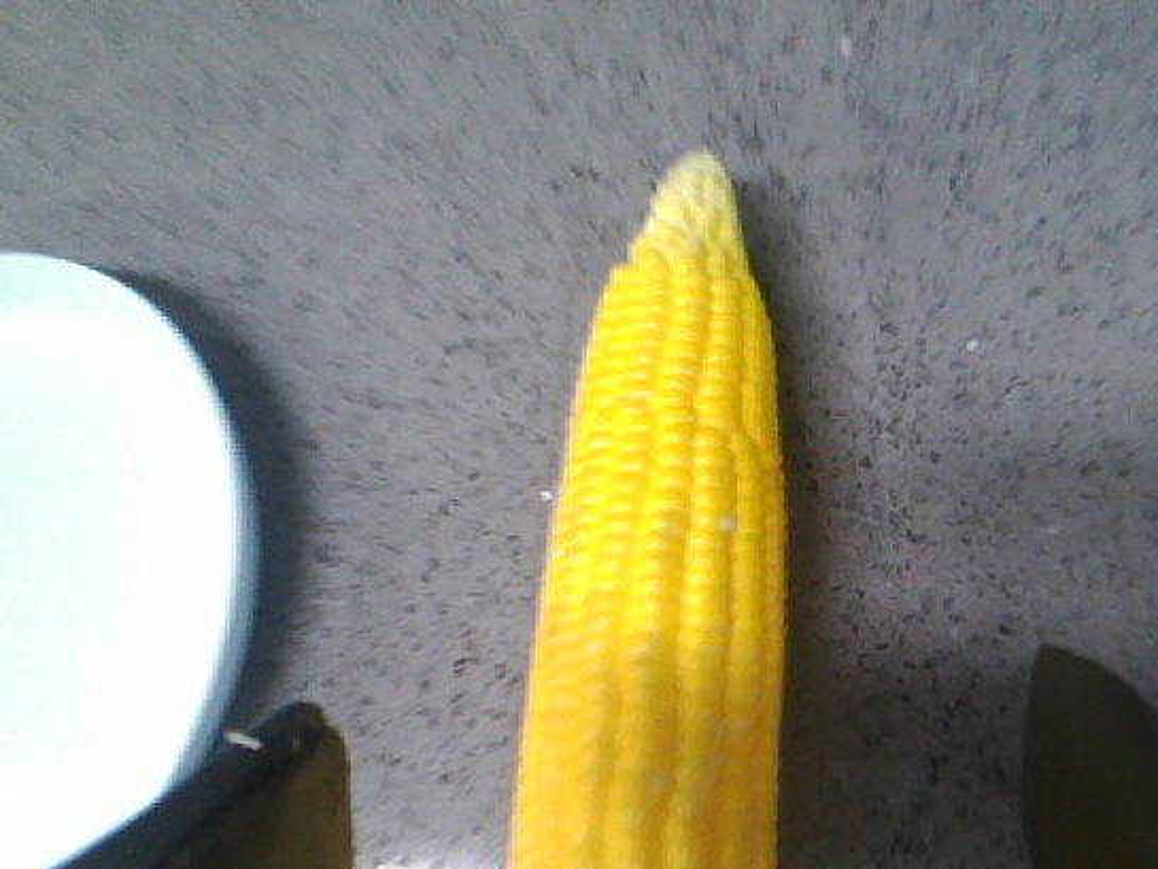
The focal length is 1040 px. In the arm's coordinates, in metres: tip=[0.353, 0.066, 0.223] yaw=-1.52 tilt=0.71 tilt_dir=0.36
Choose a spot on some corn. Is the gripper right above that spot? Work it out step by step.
Corn: pixel (649, 744)
Where the gripper would land: (833, 796)
Gap right in the image ≈ -0.024 m
Gap up in the image ≈ 0.007 m
Image right, in the arm's axes = (cos(yaw), sin(yaw)) = (cos(-1.52), sin(-1.52)) = (0.051, -0.999)
Image up, in the arm's axes = (-sin(yaw), cos(yaw)) = (0.999, 0.051)
Move = gap right * image right + gap up * image up = -0.024 * (0.051, -0.999) + 0.007 * (0.999, 0.051) = (0.006, 0.024) m
Goal = tip + move = (0.353, 0.066) + (0.006, 0.024) = (0.359, 0.090) m
Distance to move = sqrt(0.006^2 + 0.024^2) = 0.025 m
Lined up (within 0.02 m)? 0.025 >= 0.02, so no
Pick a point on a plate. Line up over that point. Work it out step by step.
Plate: pixel (124, 489)
Where the gripper would land: (833, 796)
Gap right in the image ≈ -0.174 m
Gap up in the image ≈ 0.080 m
Image right, in the arm's axes = (cos(yaw), sin(yaw)) = (cos(-1.52), sin(-1.52)) = (0.051, -0.999)
Image up, in the arm's axes = (-sin(yaw), cos(yaw)) = (0.999, 0.051)
Move = gap right * image right + gap up * image up = -0.174 * (0.051, -0.999) + 0.080 * (0.999, 0.051) = (0.071, 0.178) m
Goal = tip + move = (0.353, 0.066) + (0.071, 0.178) = (0.424, 0.244) m
Distance to move = sqrt(0.071^2 + 0.178^2) = 0.192 m
Lined up before moving (within 0.02 m)? 0.192 >= 0.02, so no
